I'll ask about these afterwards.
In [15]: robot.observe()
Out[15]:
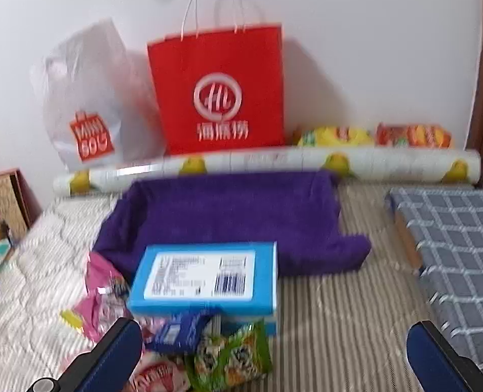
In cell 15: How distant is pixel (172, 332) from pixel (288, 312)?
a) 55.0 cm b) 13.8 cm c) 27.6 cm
b
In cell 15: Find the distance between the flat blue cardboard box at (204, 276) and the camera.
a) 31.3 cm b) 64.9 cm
a
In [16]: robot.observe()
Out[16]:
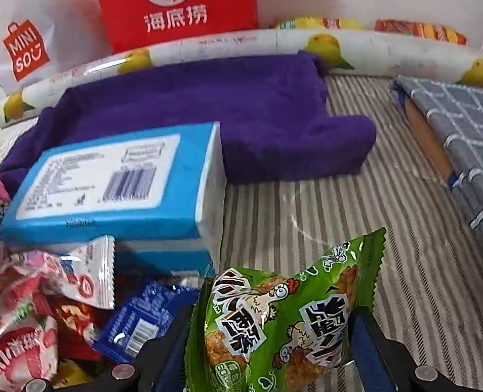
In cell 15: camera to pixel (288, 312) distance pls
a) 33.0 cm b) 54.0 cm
a
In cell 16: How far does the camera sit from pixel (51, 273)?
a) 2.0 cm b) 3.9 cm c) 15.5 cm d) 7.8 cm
c
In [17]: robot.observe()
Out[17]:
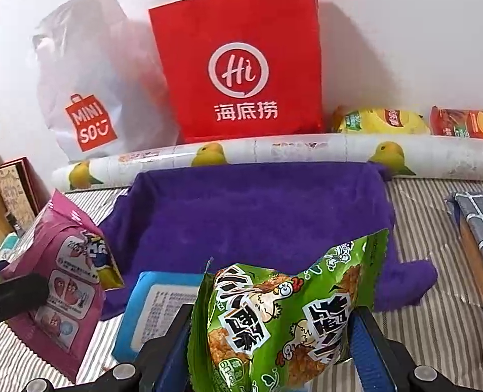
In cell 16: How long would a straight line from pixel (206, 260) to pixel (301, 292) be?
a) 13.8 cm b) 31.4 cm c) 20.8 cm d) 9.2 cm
d
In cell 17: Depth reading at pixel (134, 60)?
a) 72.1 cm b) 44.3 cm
b
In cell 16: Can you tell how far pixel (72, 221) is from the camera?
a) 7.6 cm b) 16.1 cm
b
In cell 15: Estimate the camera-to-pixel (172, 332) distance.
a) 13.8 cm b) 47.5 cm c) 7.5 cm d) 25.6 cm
d
